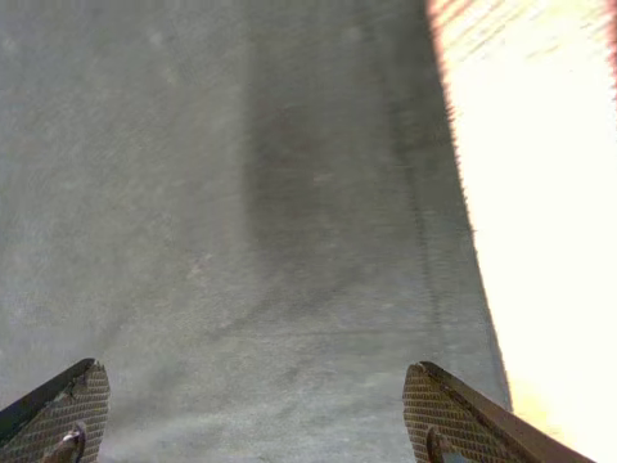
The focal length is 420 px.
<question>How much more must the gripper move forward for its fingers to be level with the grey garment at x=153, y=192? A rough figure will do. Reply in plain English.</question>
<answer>The axial distance from the jaws to the grey garment at x=153, y=192 is 0.10 m.</answer>
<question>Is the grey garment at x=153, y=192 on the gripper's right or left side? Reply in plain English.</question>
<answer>With respect to the fingers, the grey garment at x=153, y=192 is located on the left.</answer>
